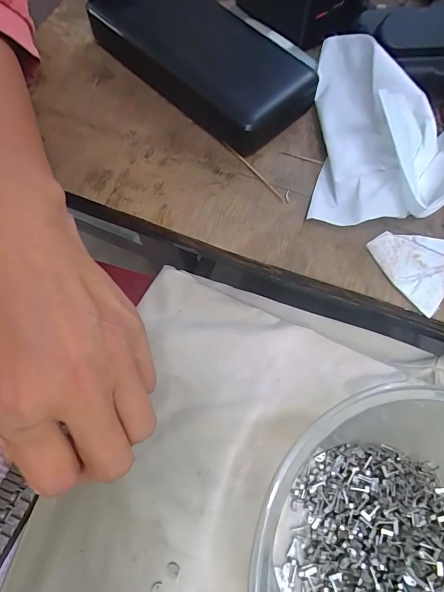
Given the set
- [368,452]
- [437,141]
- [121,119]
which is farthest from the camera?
[121,119]

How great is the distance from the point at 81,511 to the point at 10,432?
0.078 metres

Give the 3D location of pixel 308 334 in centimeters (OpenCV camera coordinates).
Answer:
(5.2, 2.3, 22.3)

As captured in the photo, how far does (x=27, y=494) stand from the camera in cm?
18.7

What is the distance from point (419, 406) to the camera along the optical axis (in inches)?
7.88

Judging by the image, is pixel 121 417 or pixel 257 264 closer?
pixel 121 417

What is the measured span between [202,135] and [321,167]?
0.081m

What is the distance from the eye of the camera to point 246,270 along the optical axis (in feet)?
0.761

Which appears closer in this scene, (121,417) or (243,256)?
(121,417)

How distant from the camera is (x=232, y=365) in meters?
0.216

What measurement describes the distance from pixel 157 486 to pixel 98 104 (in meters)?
0.244

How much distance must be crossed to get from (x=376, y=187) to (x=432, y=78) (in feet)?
0.312

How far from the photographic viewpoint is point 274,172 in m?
0.240

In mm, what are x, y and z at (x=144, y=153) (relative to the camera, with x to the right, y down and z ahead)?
(-49, -91, 248)

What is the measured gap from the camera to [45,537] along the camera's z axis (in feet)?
0.604

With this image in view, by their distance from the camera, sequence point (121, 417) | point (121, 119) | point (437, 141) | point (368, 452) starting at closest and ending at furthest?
1. point (121, 417)
2. point (368, 452)
3. point (437, 141)
4. point (121, 119)

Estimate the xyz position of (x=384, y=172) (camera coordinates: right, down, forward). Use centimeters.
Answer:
(9.8, -7.5, 22.6)

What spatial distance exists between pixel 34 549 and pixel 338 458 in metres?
0.159

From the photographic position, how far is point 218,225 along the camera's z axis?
22.7cm

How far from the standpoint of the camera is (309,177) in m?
0.242

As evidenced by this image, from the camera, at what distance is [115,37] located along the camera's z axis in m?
0.263

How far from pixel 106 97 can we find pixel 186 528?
10.66 inches

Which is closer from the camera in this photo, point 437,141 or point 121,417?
point 121,417
